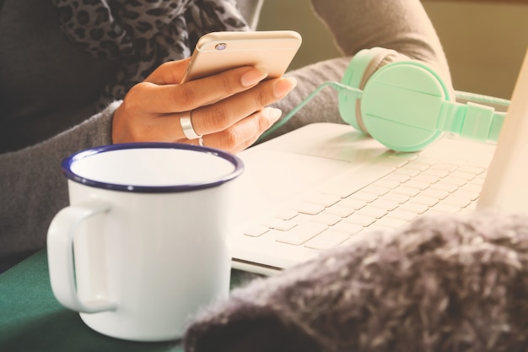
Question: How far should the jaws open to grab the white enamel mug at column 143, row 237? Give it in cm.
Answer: 8.6 cm

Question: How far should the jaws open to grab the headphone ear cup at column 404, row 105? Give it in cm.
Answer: 7.1 cm

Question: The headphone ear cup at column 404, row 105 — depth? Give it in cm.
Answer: 68.0 cm

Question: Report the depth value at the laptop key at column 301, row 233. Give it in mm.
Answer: 517 mm

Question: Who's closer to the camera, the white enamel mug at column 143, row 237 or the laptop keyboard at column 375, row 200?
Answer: The white enamel mug

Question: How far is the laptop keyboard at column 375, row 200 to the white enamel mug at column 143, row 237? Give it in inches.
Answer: 8.1 in

